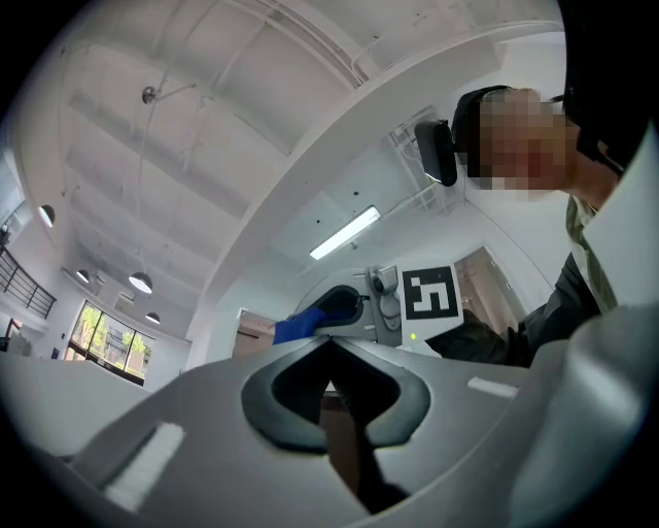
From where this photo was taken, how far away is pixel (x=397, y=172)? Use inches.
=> 86
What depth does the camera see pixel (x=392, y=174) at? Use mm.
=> 2228
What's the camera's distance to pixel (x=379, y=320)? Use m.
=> 0.18
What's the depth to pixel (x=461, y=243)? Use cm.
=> 188
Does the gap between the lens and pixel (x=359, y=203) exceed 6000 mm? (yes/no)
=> No
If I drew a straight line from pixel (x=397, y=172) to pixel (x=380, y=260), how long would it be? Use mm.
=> 1549
